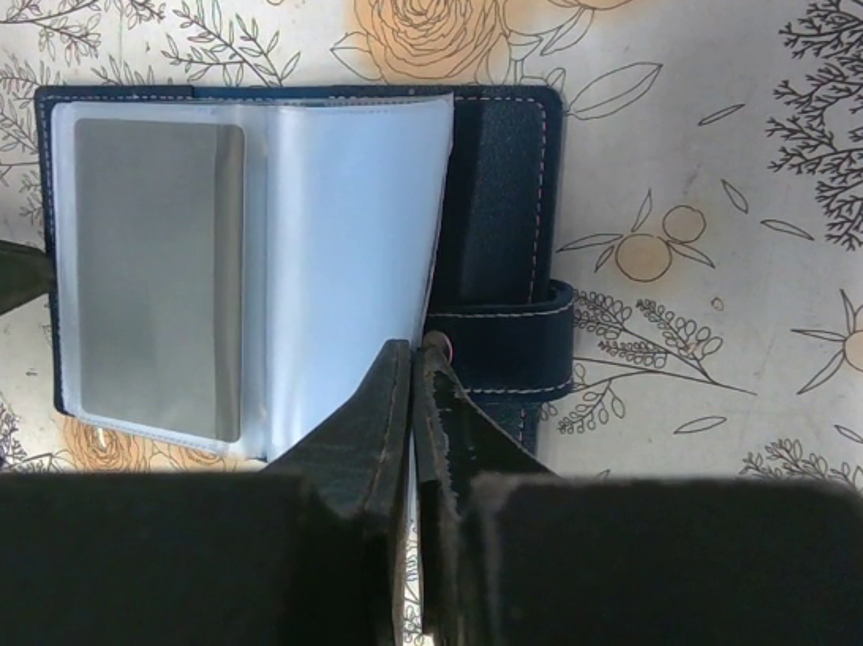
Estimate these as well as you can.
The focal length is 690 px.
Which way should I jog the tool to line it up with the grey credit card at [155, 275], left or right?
left

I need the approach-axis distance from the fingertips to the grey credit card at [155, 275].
around 1.5 inches

